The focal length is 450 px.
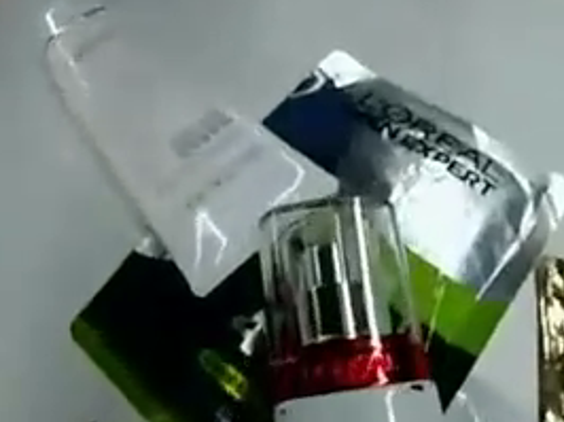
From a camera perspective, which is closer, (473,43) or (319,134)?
(319,134)

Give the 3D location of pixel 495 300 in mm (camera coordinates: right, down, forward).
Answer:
(69, 28, 133)

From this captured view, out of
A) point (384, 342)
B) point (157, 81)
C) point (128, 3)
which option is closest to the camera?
point (384, 342)

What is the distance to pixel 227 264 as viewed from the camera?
0.475ft

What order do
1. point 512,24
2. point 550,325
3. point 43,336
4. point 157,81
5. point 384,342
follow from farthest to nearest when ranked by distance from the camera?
1. point 512,24
2. point 157,81
3. point 43,336
4. point 550,325
5. point 384,342

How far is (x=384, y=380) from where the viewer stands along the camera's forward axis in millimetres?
92

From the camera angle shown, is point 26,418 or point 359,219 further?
point 26,418

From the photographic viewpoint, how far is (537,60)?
195 millimetres

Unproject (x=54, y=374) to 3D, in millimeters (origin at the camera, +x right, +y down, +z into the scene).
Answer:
(-86, 56, 143)

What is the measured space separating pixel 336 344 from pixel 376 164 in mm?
84

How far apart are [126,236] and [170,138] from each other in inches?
1.59

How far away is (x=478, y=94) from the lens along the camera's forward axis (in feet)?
0.60

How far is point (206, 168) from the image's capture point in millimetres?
161

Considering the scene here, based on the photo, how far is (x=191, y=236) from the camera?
0.15 m

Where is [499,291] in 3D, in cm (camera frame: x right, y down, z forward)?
(7.1, 2.6, 13.4)

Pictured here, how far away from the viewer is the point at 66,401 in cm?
13.7

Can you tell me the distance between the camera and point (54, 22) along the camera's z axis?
25.8 centimetres

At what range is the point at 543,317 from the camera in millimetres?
130

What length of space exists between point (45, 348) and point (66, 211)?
0.190 ft

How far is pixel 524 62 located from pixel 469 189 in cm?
9.5

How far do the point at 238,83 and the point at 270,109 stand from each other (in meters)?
0.02

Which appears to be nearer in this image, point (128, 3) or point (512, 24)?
point (512, 24)

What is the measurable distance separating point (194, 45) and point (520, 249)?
0.18m
